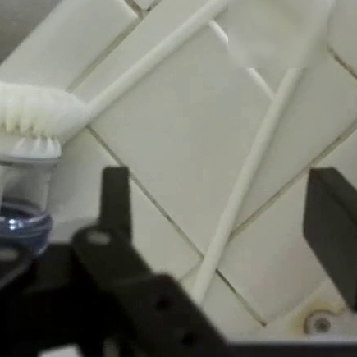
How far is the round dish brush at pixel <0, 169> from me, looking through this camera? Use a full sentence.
In this image, the depth of the round dish brush at pixel <0, 169> is roughly 0.273 m.
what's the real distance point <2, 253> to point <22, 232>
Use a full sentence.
The distance separating point <2, 253> and point <22, 232> is roughly 0.163 m.
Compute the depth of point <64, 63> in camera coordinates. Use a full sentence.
Relative to the camera, point <64, 63> sits at a depth of 0.313 m.
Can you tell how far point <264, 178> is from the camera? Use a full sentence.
Point <264, 178> is at a depth of 0.298 m.
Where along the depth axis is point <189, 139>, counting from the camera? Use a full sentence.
The estimated depth of point <189, 139> from the camera is 0.304 m.
